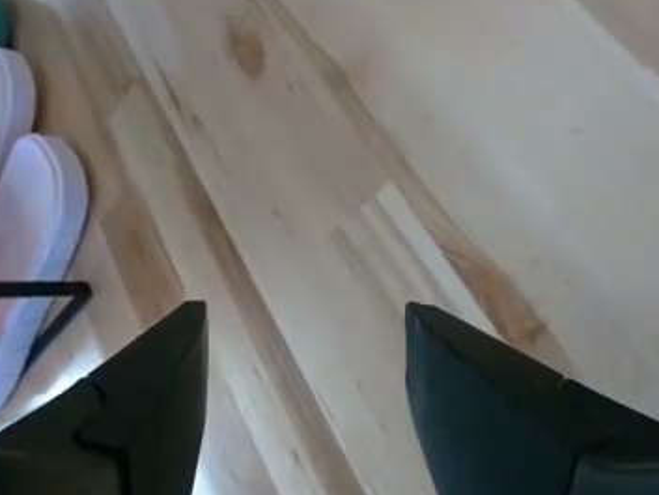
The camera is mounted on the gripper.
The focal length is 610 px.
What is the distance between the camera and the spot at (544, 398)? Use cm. 7.4 centimetres
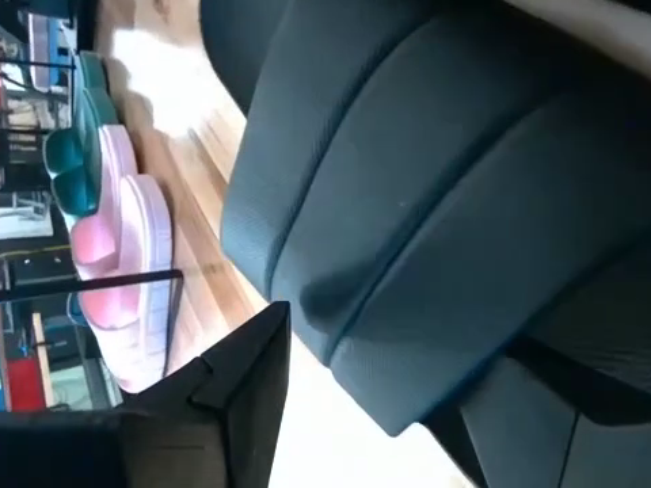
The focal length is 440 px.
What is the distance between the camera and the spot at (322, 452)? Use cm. 22.1 centimetres
